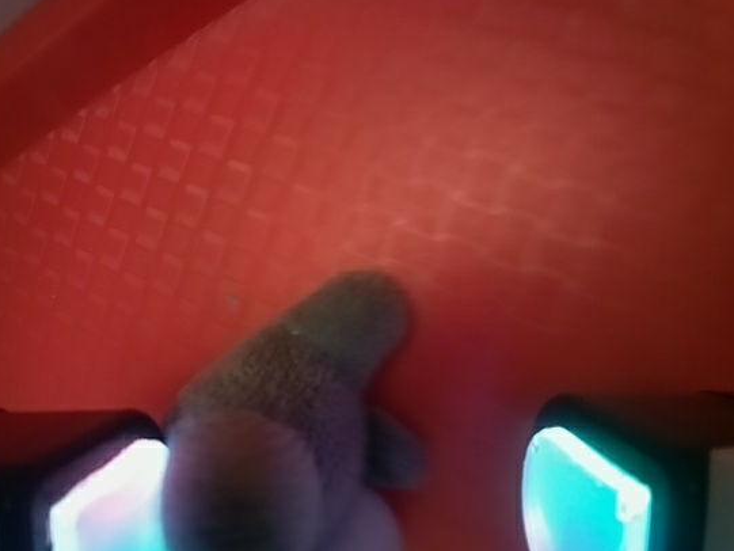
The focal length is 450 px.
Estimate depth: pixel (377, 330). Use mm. The camera is 91 mm from pixel (377, 330).
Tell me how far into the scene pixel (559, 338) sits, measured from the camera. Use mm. It's 93 mm away.
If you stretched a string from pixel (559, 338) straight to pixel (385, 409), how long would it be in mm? Roughly 39 mm.
